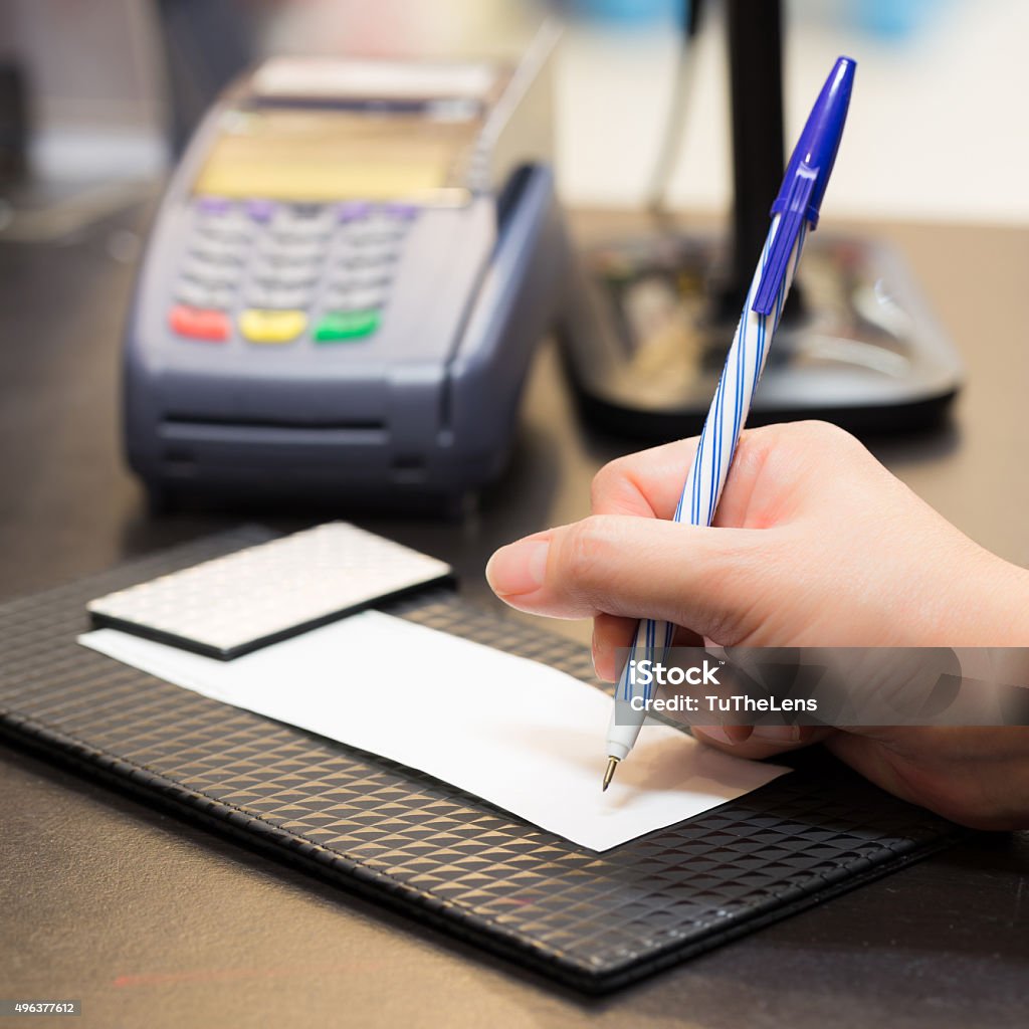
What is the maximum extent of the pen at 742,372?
14.0 cm
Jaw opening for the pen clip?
0.4 cm
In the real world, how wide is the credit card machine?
10.5 cm
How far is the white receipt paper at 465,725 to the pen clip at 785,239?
10.9 cm
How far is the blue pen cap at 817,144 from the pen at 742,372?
4.5 cm
